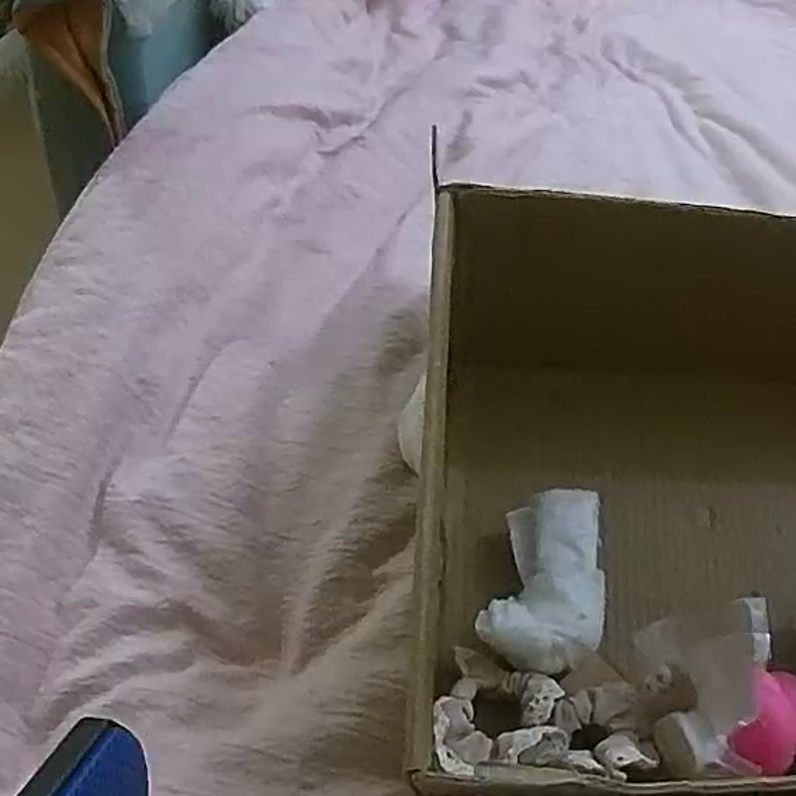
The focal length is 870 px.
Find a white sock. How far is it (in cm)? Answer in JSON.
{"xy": [551, 585], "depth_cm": 29.4}
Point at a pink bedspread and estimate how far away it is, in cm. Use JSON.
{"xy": [661, 51], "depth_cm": 97.1}
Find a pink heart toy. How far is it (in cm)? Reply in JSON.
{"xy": [774, 719], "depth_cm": 26.9}
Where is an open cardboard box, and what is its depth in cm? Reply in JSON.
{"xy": [788, 318], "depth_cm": 32.6}
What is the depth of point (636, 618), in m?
0.320
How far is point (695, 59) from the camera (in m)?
0.956
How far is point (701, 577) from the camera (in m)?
0.329
